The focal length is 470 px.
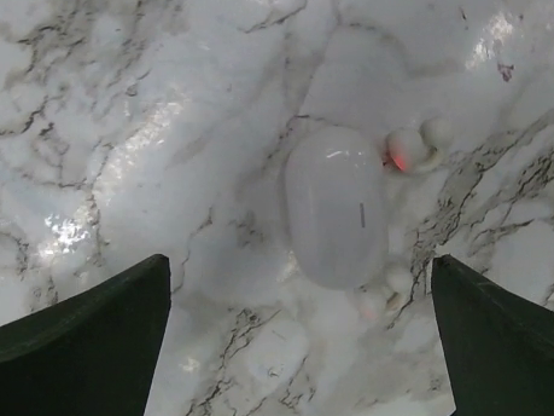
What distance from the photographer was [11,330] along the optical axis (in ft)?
0.300

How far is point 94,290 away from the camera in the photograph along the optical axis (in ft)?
0.376

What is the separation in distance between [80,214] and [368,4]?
14.6 centimetres

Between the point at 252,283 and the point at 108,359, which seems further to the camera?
the point at 252,283

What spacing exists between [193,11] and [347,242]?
0.364 ft

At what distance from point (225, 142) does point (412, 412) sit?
0.162 metres

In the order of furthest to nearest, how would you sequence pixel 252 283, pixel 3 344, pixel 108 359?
pixel 252 283 → pixel 108 359 → pixel 3 344

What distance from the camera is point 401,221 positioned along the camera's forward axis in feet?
0.685

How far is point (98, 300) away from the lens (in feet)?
0.351

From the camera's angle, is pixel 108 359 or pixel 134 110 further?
pixel 134 110

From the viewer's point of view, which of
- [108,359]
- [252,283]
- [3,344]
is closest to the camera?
[3,344]

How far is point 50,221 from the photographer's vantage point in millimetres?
204

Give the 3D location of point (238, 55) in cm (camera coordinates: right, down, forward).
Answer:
(-1.5, -6.1, 19.0)

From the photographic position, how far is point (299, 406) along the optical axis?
9.04 inches

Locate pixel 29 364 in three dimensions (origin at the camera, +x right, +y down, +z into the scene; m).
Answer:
(-0.040, 0.025, 0.080)

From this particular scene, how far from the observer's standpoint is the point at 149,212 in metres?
0.204

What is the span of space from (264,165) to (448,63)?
0.290ft

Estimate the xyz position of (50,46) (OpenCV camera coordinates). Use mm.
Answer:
(-86, -62, 188)

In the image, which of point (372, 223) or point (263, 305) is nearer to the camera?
point (372, 223)

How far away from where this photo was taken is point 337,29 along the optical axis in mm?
188

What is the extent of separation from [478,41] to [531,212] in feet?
0.267

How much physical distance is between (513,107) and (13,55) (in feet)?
0.669

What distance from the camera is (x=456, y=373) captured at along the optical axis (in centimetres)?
12.0
